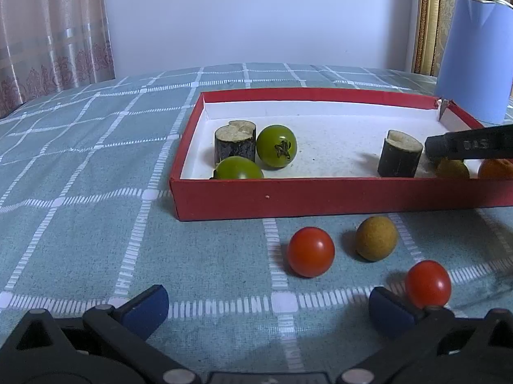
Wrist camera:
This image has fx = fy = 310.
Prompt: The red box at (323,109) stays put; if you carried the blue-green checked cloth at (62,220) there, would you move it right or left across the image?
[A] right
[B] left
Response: [A] right

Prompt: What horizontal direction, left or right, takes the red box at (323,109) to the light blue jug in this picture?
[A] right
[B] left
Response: [A] right

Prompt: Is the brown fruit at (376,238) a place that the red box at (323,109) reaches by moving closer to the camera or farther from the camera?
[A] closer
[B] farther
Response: [A] closer

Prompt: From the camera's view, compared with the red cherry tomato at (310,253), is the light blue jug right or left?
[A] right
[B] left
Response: [A] right

